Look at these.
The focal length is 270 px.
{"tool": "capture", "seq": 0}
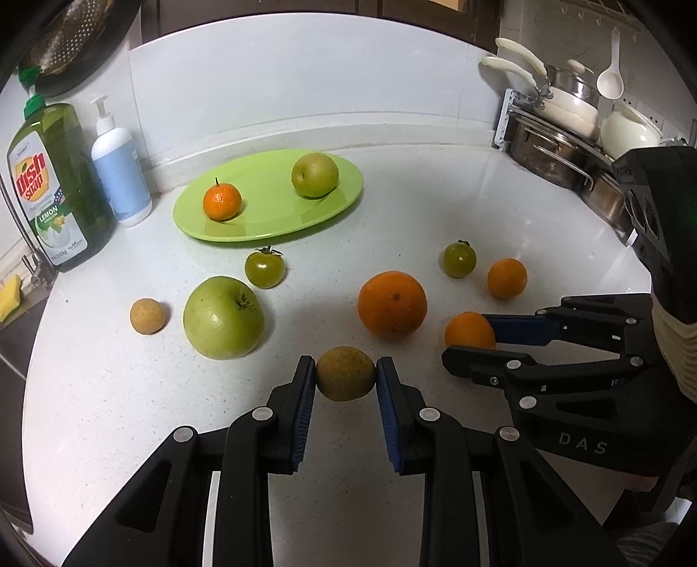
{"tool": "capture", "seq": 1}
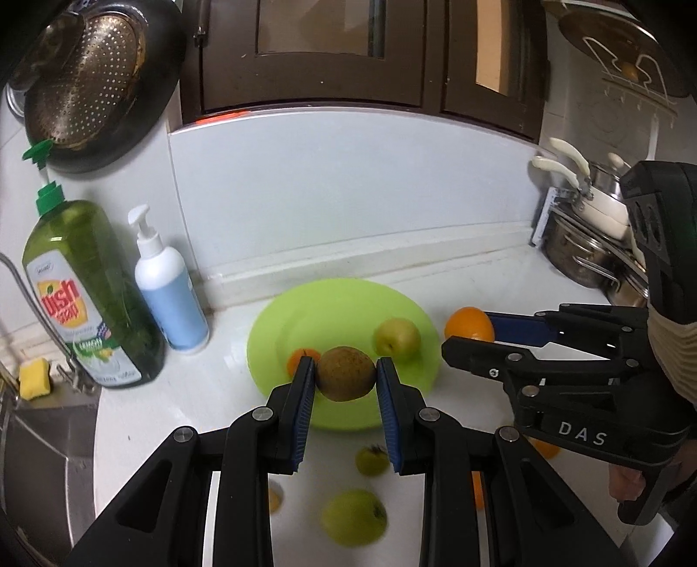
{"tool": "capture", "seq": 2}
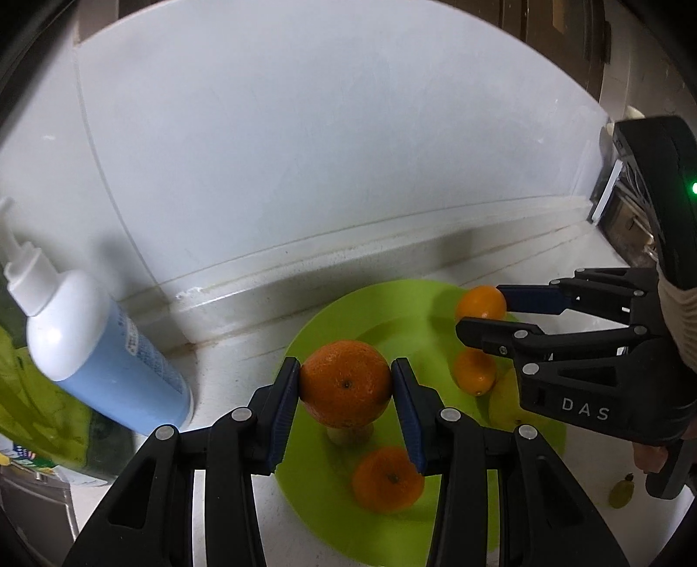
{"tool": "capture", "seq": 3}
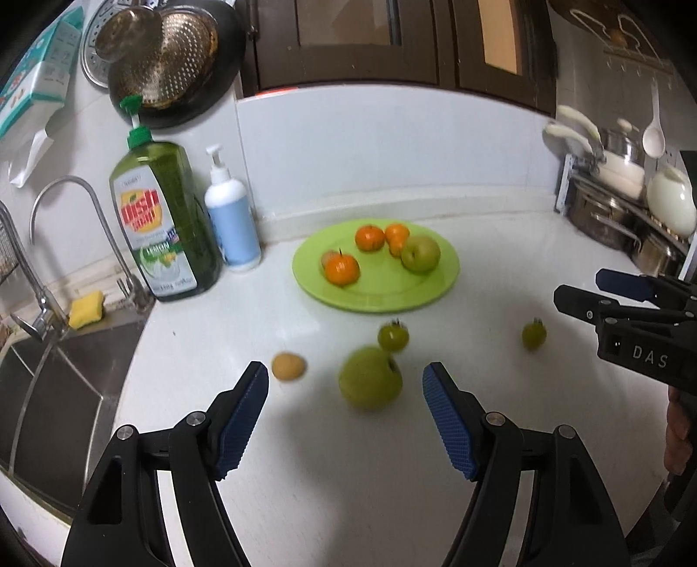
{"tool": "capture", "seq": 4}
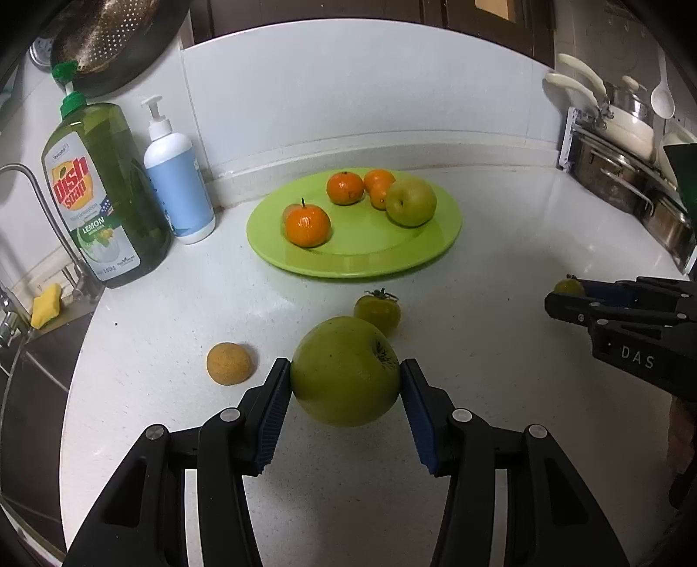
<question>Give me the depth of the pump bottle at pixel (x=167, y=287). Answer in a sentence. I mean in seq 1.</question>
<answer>I'd say 0.226 metres.</answer>
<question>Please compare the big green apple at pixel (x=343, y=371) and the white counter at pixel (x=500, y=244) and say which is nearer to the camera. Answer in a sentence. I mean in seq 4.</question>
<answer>The big green apple is nearer the lens.</answer>
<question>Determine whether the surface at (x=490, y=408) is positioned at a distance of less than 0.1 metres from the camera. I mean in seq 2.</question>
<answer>no</answer>
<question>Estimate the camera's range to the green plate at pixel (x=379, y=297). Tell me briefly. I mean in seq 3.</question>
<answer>Estimated at 0.297 metres.</answer>
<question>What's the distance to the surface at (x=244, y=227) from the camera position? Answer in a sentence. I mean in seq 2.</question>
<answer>The camera is 0.169 metres from the surface at (x=244, y=227).</answer>
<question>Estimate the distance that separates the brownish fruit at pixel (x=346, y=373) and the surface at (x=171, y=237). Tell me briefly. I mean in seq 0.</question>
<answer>Roughly 0.253 metres.</answer>
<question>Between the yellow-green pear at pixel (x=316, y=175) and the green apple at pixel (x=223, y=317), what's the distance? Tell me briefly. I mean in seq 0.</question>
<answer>roughly 0.180 metres</answer>
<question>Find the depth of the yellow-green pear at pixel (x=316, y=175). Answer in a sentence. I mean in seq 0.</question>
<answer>It's roughly 0.247 metres from the lens.</answer>
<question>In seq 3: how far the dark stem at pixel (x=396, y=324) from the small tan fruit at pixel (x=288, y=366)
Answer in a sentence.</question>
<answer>It comes to 0.104 metres.</answer>
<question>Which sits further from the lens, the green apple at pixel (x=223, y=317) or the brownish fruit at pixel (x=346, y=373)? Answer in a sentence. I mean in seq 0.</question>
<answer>The green apple is further.</answer>
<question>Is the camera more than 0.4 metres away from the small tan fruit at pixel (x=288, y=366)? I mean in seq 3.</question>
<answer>no</answer>
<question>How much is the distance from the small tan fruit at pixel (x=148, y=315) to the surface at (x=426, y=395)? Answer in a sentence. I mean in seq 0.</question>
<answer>I'd say 0.195 metres.</answer>
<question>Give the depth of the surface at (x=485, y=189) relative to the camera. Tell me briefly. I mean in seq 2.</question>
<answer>Roughly 0.233 metres.</answer>
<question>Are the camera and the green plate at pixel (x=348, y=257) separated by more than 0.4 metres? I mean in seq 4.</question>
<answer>no</answer>
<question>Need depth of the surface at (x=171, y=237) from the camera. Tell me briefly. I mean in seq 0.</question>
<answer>Somewhere near 0.244 metres.</answer>
